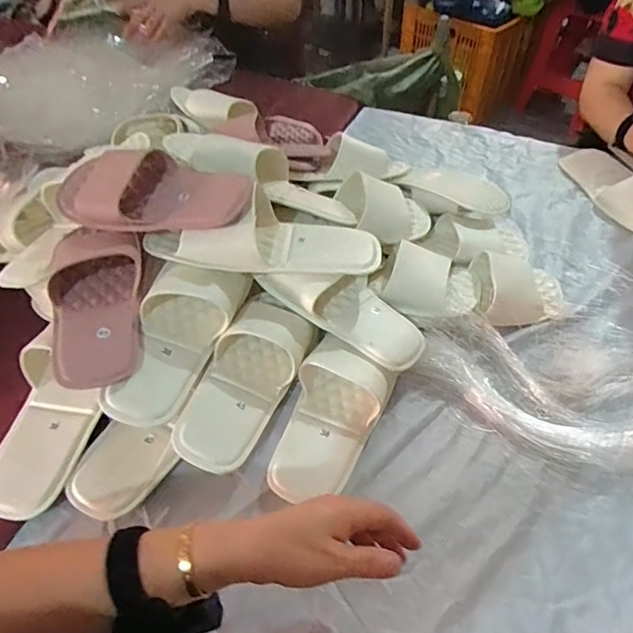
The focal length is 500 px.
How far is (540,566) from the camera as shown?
1.449 ft

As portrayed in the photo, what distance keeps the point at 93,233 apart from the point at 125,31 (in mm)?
740

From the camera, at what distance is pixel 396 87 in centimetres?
115.6

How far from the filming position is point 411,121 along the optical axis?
3.239ft

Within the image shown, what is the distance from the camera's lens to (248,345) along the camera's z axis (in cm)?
58.3

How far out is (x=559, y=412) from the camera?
1.770 feet

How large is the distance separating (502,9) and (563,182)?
151.5 cm

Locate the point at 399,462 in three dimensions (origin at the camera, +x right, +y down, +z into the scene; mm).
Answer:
(89, 156, 518)

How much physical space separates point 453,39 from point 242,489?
2.158m

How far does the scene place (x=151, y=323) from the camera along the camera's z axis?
0.550 m

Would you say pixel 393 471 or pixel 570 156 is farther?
pixel 570 156

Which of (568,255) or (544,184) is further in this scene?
(544,184)

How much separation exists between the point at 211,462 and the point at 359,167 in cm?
49.4

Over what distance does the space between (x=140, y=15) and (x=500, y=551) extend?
3.870ft

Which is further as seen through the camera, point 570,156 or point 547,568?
point 570,156

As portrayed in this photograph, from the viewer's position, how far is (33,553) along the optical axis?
347mm

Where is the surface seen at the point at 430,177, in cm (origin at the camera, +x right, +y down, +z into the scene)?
(18.3, -22.0, 79.2)

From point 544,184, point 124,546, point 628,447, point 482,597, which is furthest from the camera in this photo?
point 544,184

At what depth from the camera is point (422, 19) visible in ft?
6.986

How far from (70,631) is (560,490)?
44.0 cm

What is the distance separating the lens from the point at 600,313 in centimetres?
63.4

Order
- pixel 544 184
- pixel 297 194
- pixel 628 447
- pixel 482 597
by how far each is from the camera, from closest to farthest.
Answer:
pixel 482 597, pixel 628 447, pixel 297 194, pixel 544 184

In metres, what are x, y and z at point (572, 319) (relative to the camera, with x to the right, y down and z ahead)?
(0.335, 0.004, 0.629)
